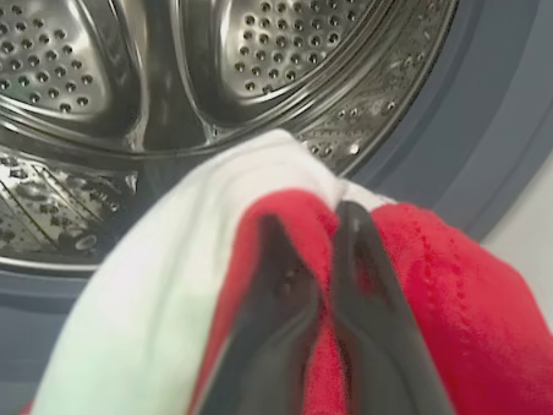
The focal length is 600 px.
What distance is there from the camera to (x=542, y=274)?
20.5cm

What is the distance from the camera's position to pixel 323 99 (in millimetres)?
496

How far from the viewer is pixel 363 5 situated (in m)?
0.46

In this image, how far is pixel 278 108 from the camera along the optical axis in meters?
0.51

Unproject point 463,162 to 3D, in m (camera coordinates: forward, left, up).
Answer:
(0.177, -0.056, 0.013)

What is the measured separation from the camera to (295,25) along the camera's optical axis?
47.8 cm

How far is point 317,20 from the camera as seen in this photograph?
1.558ft

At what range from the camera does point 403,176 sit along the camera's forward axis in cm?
19.8

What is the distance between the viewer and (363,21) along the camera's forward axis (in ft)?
1.54

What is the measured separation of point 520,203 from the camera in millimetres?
189

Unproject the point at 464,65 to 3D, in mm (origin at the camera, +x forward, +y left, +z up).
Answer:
(173, -56, 42)

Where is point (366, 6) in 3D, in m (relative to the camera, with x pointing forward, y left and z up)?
(0.464, -0.072, 0.161)
